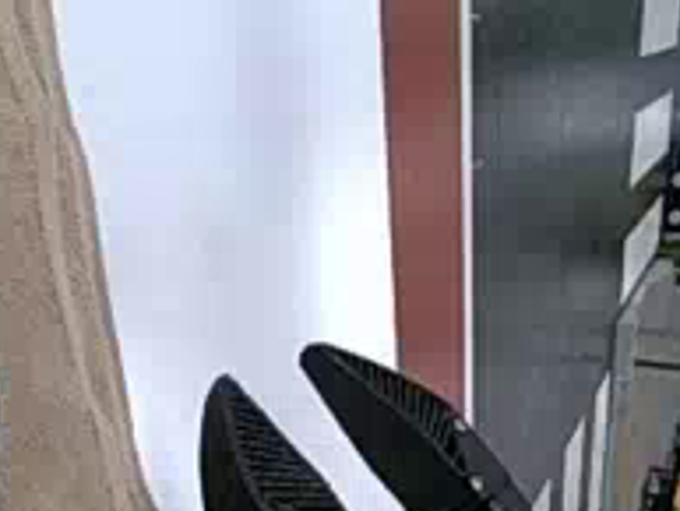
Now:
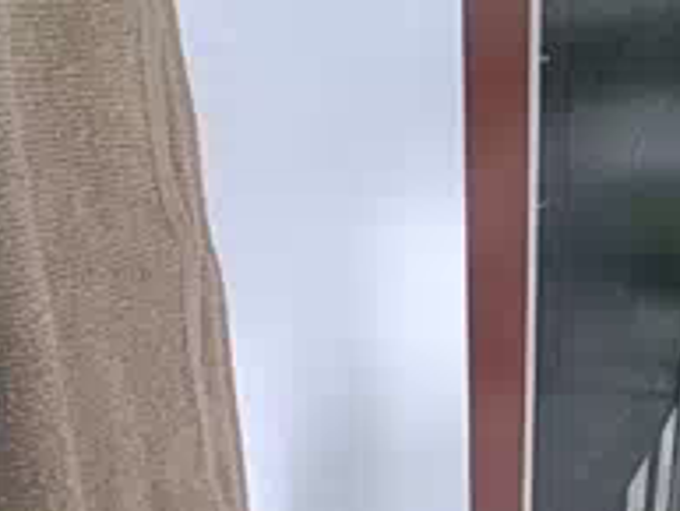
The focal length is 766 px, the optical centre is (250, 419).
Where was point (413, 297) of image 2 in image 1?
[329, 166]
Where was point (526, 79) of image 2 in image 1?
[457, 49]
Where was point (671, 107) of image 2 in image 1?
[598, 79]
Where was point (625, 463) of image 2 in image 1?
[563, 423]
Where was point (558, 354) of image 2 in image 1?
[495, 315]
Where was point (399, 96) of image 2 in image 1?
out of view
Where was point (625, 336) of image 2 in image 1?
[559, 299]
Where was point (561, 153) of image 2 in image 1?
[494, 114]
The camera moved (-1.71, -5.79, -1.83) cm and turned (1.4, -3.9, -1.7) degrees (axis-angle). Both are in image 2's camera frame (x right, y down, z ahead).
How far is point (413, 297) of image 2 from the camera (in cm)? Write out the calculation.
In image 1: (329, 166)
Lens distortion: small
With the camera's turn undone = (329, 166) rotated by (-1.4, 3.9, 1.7) degrees = (389, 187)
Disparity in y = 187 − 297 = -110 px
Pixels from centre = 187 − 419 = -232 px
Depth = (focal length × move down − pixels from centre × move ahead) / disparity = (766 × (-5.79) − (-232) × (-1.83)) / (-110) = (-4435.14 − 424.56) / (-110) = -4859.7 / (-110) = 44.2 cm
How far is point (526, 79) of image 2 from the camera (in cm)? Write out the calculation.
In image 1: (457, 49)
Lens distortion: small
With the camera's turn undone = (457, 49) rotated by (-1.4, 3.9, 1.7) degrees = (522, 71)
Disparity in y = 71 − 79 = -8 px, too small to triangulate
Estimated depth ≈ 265.9 cm
